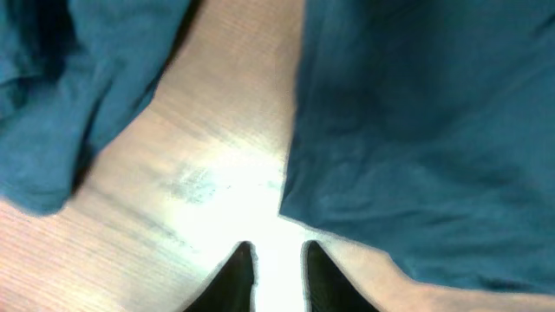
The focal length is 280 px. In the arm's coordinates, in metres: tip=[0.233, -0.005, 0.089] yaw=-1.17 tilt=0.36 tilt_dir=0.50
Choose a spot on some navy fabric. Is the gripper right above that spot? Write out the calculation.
Navy fabric: at (421, 170)
Going straight down, the gripper lands at: (283, 190)
Offset right in the image ~ 0.092 m
Offset up in the image ~ 0.017 m
Image right, in the arm's axes = (cos(yaw), sin(yaw)) = (cos(-1.17), sin(-1.17)) = (0.390, -0.921)
Image up, in the arm's axes = (-sin(yaw), cos(yaw)) = (0.921, 0.390)
Move = offset right * image right + offset up * image up = 0.092 * (0.390, -0.921) + 0.017 * (0.921, 0.390) = (0.052, -0.078) m
Target = tip + move = (0.233, -0.005) + (0.052, -0.078) = (0.285, -0.083) m
Distance to move = sqrt(0.052**2 + (-0.078)**2) = 0.094 m
Lined up (within 0.02 m)? 0.094 >= 0.02, so no
